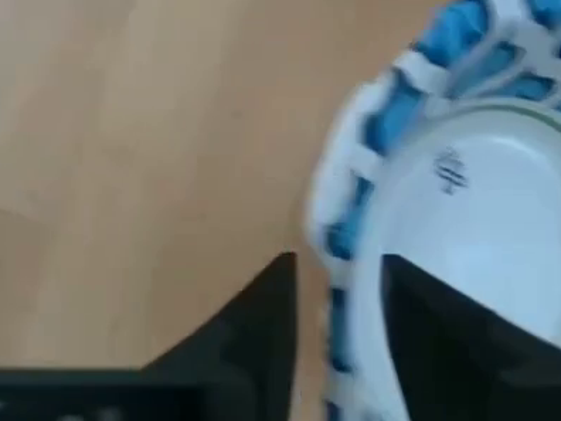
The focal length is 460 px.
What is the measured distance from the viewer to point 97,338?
0.615ft

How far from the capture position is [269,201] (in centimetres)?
19.5

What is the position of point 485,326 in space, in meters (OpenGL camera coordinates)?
(0.032, -0.018, -0.071)

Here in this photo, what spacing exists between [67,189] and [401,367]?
15.7cm

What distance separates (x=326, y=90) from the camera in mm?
201

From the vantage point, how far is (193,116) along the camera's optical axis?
19.8 centimetres

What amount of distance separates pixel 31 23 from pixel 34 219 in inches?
3.36

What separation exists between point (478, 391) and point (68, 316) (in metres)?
0.169

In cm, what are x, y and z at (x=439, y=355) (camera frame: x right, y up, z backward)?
(2.6, -2.4, -7.6)

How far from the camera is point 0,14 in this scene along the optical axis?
0.652 ft

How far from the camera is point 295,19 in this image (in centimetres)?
20.3

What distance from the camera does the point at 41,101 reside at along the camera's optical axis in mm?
196

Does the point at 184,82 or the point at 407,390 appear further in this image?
the point at 184,82

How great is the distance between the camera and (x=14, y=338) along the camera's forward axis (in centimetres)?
18.6

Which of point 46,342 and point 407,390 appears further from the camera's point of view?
point 46,342

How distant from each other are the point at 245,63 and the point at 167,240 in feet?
0.274

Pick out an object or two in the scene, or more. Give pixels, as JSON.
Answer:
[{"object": "bowl", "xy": [500, 220]}]
